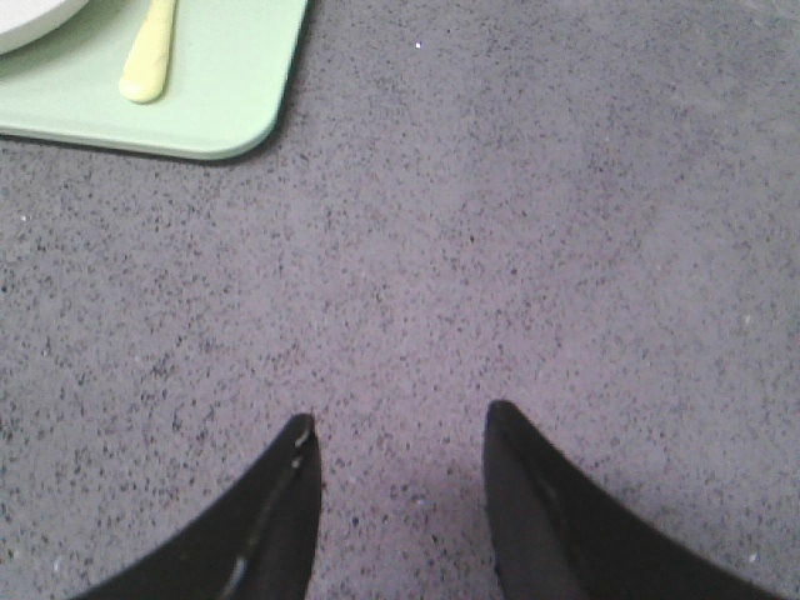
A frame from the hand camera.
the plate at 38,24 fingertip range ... 33cm
